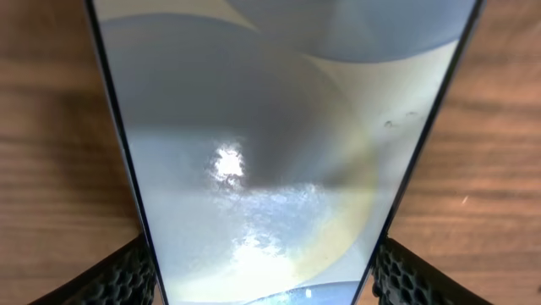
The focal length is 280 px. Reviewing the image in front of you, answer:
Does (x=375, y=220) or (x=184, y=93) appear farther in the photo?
(x=375, y=220)

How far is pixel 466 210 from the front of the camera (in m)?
0.096

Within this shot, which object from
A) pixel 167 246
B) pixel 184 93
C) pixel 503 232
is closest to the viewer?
pixel 184 93

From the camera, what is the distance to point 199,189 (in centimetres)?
7.2

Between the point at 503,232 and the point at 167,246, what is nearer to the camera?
the point at 167,246

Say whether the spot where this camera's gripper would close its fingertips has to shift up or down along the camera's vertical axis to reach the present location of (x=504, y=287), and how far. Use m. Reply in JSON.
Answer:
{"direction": "down", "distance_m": 0.028}

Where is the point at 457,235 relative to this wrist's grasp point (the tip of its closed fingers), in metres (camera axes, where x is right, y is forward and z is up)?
(0.072, 0.008, 0.003)

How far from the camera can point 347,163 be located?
0.234 ft

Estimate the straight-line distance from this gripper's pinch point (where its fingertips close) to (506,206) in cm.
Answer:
8.5

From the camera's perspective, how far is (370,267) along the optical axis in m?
0.096

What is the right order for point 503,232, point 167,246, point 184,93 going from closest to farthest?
1. point 184,93
2. point 167,246
3. point 503,232

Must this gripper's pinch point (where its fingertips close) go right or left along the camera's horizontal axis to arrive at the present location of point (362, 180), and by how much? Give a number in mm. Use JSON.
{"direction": "right", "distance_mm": 26}

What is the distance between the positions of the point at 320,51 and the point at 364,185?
0.128 feet

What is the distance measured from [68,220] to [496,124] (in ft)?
0.439

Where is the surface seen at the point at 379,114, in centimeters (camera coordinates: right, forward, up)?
(2.6, 6.5, 0.9)

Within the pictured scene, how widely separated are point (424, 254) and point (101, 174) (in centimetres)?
11.9

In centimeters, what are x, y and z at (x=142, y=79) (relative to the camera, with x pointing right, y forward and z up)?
(-2.7, 5.8, 1.6)

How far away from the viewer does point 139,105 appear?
60 mm

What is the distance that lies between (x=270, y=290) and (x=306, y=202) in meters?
0.040

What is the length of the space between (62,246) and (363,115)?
0.353 ft

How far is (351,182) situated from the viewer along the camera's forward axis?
0.245 feet

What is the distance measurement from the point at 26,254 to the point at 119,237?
3.5cm

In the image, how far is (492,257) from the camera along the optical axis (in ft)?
0.367

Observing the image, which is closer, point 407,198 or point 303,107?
point 303,107

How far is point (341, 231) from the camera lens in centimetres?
8.4

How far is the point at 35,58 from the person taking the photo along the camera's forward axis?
0.202 feet

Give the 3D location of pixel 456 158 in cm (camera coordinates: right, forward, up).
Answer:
(5.7, 8.3, -0.1)
